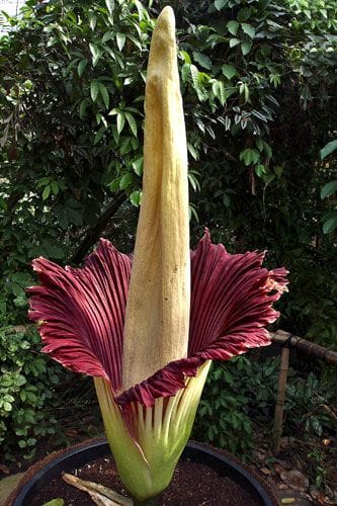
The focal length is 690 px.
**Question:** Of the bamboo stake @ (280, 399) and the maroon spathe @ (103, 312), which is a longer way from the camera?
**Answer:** I think the bamboo stake.

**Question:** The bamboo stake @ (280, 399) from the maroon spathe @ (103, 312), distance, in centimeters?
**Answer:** Best guess: 181.9 cm.

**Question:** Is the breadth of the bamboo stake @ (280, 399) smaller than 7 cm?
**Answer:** Yes.

